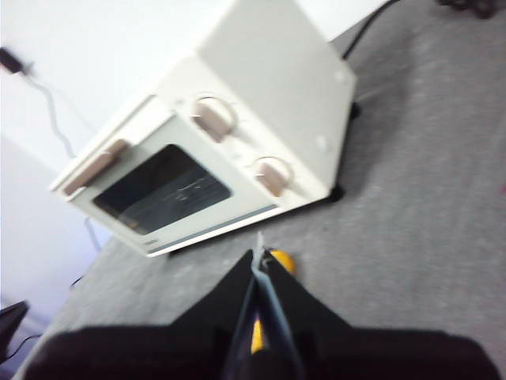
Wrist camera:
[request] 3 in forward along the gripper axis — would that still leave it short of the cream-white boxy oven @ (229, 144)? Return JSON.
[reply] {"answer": true}
